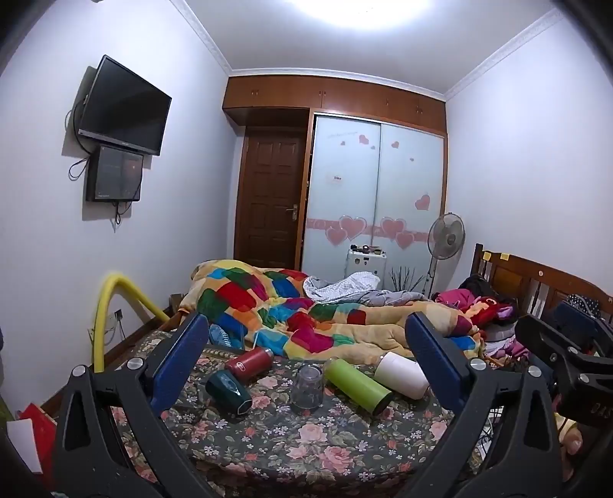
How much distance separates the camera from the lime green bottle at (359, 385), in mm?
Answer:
436
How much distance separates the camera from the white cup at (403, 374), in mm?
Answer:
445
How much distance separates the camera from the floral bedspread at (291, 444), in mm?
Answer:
321
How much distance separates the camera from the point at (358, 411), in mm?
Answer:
410
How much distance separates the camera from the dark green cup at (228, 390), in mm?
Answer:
382
